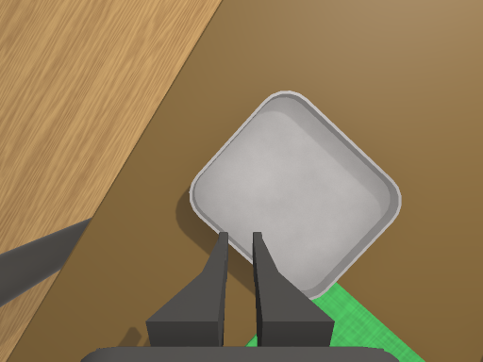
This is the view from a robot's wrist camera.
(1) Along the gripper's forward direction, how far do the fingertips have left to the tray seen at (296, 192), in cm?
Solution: 9.7
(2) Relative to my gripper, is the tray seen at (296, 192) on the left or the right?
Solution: right
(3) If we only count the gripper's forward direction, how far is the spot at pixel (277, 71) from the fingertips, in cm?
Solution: 14.4
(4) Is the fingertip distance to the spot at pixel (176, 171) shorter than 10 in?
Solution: Yes
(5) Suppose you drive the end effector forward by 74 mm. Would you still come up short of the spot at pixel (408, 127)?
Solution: Yes
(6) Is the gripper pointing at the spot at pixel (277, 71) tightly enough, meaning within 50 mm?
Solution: No
